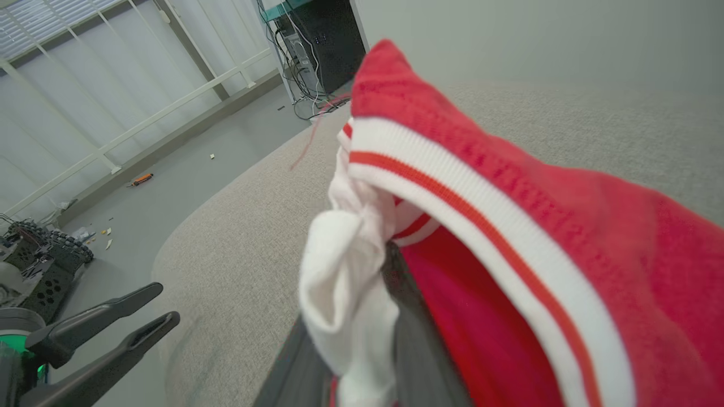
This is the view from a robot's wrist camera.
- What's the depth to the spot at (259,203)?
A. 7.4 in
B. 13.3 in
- B
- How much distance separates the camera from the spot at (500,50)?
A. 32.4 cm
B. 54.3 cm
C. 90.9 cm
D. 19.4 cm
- B
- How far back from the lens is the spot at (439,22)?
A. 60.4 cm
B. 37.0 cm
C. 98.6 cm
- A
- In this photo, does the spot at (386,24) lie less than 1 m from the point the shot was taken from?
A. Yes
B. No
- A
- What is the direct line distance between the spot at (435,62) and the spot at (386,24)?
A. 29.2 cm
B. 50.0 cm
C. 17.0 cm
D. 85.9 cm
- C
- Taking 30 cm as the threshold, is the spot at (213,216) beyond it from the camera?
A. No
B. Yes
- B
